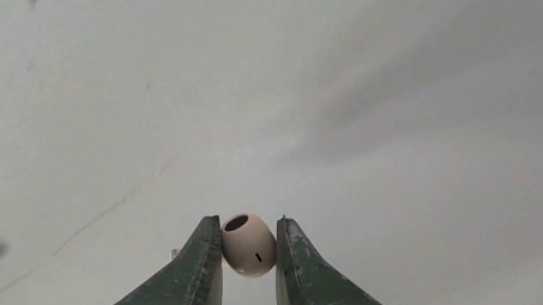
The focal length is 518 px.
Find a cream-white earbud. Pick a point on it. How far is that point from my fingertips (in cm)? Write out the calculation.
Where the fingertips would meet: at (250, 228), depth ~ 14.9 cm
Cream-white earbud: at (248, 246), depth ~ 14.1 cm
Forward = object depth - fingertip depth = 14.1 - 14.9 = -0.8 cm
Right of the fingertips ~ -0.1 cm
Down from the fingertips ~ 0.4 cm
Distance = sqrt(forward**2 + right**2 + down**2) = sqrt((-0.8)**2 + (-0.1)**2 + 0.4**2) = 0.9 cm
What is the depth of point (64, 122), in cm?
16.6
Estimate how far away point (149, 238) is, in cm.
19.1
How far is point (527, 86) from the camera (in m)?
0.172
